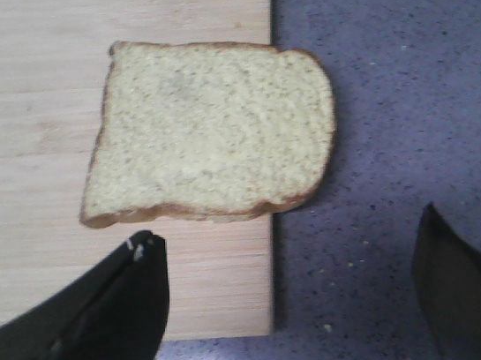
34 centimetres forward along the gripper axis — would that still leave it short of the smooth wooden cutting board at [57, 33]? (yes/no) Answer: no
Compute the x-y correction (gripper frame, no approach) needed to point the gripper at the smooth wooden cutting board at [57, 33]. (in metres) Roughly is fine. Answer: To line the gripper up with the smooth wooden cutting board at [57, 33] in its own frame, it should move 0.16 metres to the left and 0.03 metres up.
